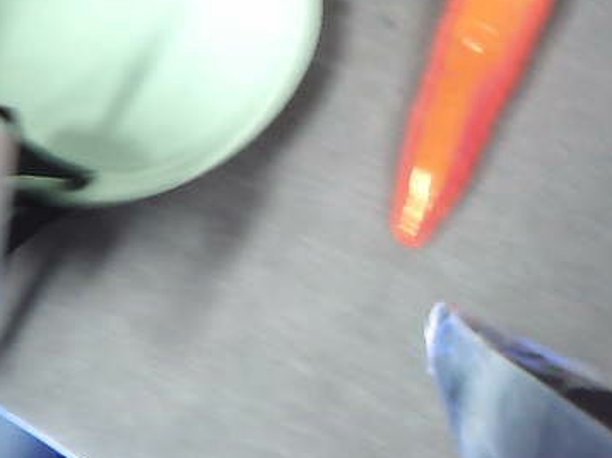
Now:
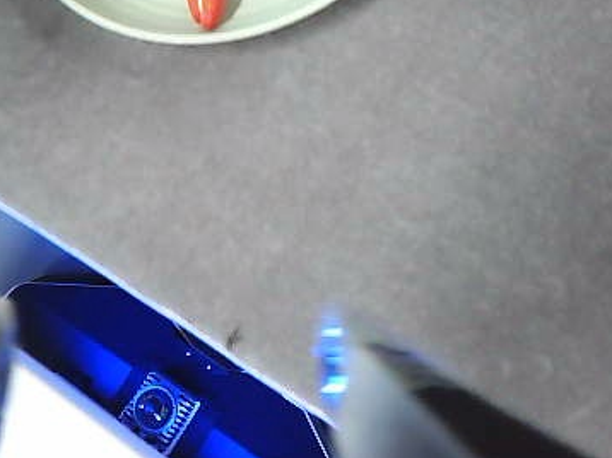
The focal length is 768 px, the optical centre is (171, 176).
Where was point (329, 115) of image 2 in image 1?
[230, 273]
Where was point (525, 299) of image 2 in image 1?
[412, 433]
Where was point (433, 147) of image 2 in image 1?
[320, 295]
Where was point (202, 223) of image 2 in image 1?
[124, 381]
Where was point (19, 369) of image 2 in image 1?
out of view
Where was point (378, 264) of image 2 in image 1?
[279, 408]
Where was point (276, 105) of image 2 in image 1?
[184, 267]
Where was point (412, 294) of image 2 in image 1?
[311, 436]
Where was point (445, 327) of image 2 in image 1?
out of view
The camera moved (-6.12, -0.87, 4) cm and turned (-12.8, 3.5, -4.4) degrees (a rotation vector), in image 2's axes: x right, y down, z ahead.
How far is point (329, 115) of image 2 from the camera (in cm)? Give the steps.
Same point in image 1: (230, 273)
Lens distortion: small
Without the rotation = (230, 273) rotated by (12.8, -3.5, 4.4) degrees = (182, 103)
Disparity in x = 182 - 329 = -147 px
Pixels from centre = 182 - 171 = 11 px
Depth = (focal length · move right - pixels from centre · move ahead) / disparity = (768 · (-6.12) - 11 · 4) / (-147) = (-4700.16 - 44) / (-147) = -4744.16 / (-147) = 32.3 cm
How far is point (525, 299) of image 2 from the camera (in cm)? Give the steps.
Same point in image 1: (412, 433)
Lens distortion: small
Without the rotation = (412, 433) rotated by (12.8, -3.5, 4.4) degrees = (338, 265)
Disparity in x = 338 - 525 = -187 px
Pixels from centre = 338 - 171 = 167 px
Depth = (focal length · move right - pixels from centre · move ahead) / disparity = (768 · (-6.12) - 167 · 4) / (-187) = (-4700.16 - 668) / (-187) = -5368.16 / (-187) = 28.7 cm
